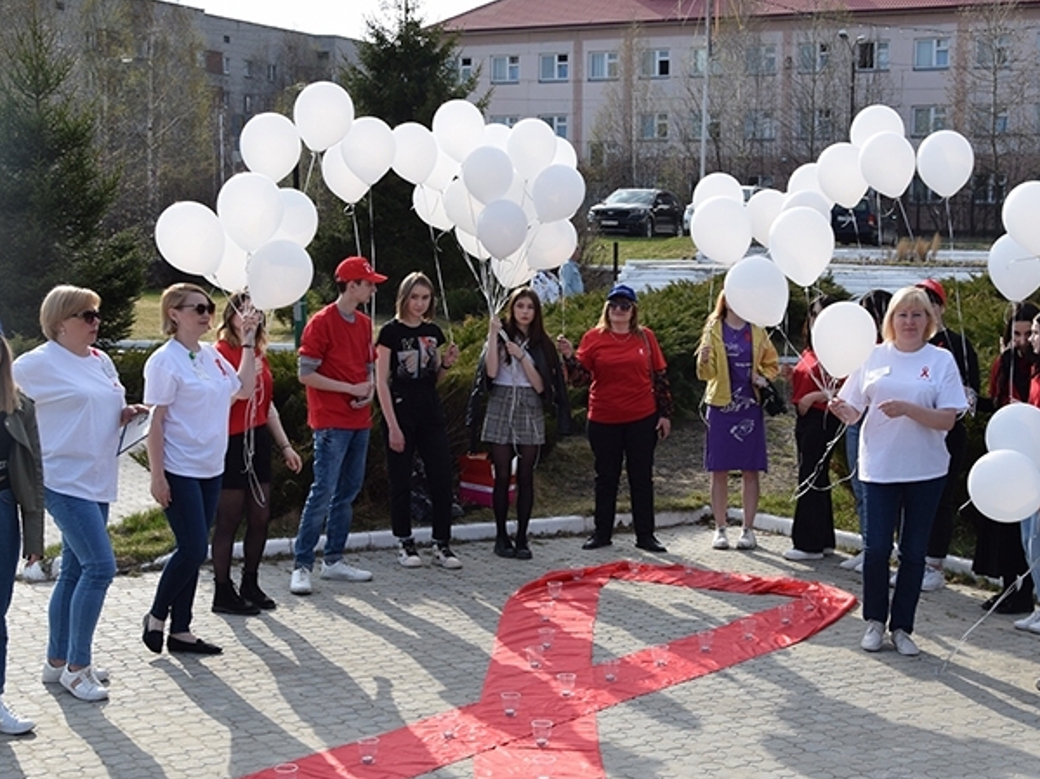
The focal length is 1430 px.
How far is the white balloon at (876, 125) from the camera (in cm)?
897.7
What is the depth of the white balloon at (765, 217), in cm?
903.1
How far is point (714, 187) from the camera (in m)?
9.48
